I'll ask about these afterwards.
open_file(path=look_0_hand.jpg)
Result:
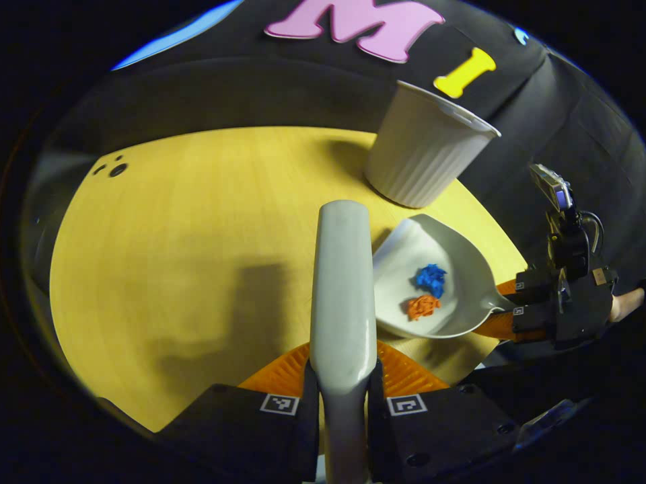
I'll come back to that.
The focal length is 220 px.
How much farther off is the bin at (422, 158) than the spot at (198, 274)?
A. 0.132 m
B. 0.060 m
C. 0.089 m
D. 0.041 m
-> D.
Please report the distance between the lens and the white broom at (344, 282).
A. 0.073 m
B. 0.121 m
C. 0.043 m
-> B.
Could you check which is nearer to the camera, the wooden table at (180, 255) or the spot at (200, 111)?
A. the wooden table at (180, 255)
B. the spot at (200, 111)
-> A.
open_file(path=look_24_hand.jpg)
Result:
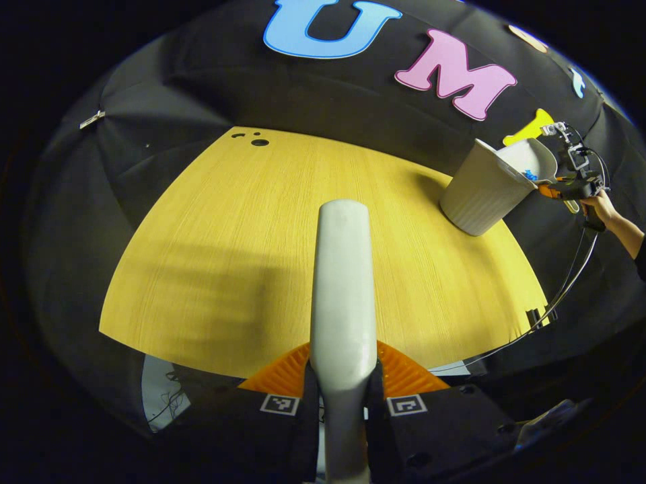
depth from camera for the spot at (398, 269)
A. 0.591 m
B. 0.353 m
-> B.
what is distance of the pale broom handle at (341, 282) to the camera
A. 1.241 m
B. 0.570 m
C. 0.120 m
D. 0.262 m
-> C.
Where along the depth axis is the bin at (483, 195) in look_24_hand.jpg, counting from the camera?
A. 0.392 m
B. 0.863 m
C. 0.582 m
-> A.
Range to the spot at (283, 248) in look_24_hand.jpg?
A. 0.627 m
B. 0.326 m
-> B.
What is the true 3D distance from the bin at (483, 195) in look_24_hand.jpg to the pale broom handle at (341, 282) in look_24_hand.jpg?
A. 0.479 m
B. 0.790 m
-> A.
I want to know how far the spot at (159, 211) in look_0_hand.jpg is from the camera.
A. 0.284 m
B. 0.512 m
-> A.
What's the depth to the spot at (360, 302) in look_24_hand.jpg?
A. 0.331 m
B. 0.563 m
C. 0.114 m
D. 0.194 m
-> C.
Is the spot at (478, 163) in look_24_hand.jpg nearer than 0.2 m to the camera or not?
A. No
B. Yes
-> A.
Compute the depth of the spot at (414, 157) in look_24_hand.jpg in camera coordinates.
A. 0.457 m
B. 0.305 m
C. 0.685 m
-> C.
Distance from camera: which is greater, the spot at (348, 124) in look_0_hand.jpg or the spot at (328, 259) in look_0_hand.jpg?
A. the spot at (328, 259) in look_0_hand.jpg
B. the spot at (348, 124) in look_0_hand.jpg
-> B.
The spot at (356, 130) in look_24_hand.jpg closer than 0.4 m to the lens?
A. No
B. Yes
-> A.
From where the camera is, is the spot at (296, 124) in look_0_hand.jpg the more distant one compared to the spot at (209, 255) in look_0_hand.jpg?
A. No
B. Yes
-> B.
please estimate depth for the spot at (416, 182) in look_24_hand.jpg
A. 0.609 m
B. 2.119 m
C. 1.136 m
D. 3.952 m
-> A.
